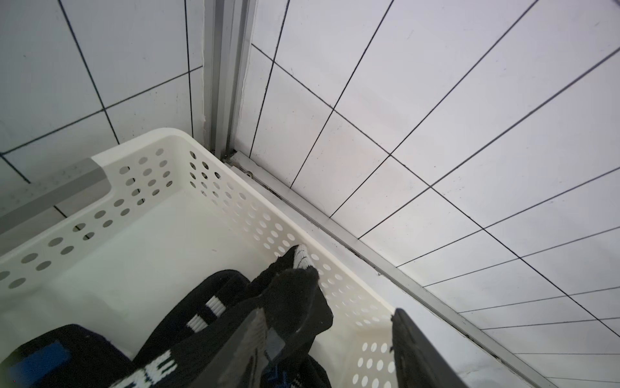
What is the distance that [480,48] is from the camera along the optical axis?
163 millimetres

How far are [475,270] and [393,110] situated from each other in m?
0.245

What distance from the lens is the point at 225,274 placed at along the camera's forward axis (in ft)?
0.738

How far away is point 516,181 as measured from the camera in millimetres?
212

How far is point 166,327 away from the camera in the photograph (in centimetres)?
18.4

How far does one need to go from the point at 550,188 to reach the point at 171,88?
0.384 m

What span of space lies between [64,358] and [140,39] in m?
0.223

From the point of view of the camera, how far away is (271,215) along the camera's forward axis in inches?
8.30

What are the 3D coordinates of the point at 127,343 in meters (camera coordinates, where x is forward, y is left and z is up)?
(0.178, 0.159, -0.114)

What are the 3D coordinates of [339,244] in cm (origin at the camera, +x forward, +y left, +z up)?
(32.0, -2.9, -6.9)

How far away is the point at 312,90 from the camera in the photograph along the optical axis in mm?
239

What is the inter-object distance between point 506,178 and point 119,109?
1.190 ft

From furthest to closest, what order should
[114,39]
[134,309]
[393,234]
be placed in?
1. [393,234]
2. [134,309]
3. [114,39]

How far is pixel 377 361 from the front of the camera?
2.67 inches

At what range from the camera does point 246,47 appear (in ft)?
0.781

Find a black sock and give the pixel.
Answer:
(295, 302)

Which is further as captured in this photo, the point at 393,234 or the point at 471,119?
the point at 393,234

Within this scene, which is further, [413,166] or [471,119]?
[413,166]
